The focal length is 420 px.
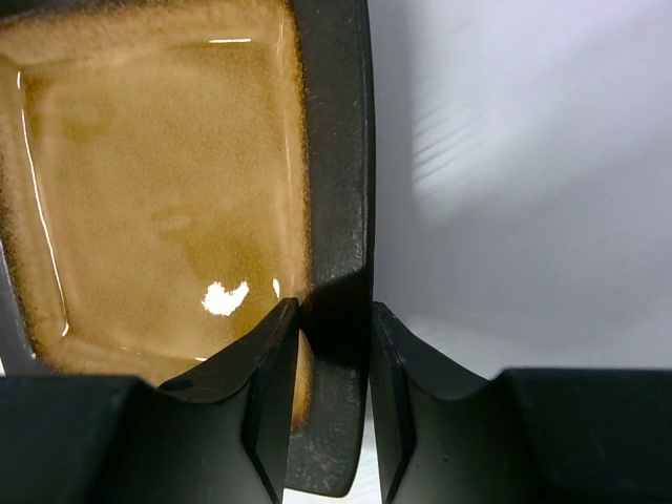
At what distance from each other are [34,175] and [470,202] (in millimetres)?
179

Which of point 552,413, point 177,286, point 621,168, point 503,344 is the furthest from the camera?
point 177,286

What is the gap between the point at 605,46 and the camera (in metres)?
0.117

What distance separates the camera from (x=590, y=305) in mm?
134

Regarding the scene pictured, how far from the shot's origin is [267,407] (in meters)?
0.084

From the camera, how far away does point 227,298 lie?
0.162 metres

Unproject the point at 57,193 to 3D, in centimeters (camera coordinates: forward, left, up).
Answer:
(17.3, 11.6, 2.4)

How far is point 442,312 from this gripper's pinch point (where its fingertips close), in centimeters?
4.0

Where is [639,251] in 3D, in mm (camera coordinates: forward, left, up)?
(126, -95, 0)

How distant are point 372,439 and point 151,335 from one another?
10.4 centimetres

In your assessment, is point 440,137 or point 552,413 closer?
point 552,413

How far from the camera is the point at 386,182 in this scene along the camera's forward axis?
146 millimetres

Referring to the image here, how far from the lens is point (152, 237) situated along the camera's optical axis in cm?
16.5

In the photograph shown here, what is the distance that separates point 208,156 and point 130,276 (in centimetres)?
6.5

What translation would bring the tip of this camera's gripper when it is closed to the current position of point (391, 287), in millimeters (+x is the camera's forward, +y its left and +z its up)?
(6, -22, 7)

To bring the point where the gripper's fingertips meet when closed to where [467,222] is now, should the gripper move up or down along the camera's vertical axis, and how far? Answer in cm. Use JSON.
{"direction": "up", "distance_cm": 3.0}

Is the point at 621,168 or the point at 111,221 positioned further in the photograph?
the point at 111,221

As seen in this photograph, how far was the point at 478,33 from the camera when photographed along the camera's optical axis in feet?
0.415

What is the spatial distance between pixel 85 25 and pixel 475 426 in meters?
0.177

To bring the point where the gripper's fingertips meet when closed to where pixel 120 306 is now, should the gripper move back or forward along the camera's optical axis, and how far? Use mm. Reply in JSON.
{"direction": "forward", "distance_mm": 29}

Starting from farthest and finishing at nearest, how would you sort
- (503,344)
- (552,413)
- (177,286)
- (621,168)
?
(177,286), (503,344), (621,168), (552,413)

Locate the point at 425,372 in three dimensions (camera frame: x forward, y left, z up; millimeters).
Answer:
(81, -18, -24)

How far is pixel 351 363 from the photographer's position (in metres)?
0.140

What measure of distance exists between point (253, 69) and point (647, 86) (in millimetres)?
118

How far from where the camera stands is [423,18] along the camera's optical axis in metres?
0.130

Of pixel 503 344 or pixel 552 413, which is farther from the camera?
pixel 503 344

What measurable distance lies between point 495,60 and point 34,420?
14.0cm
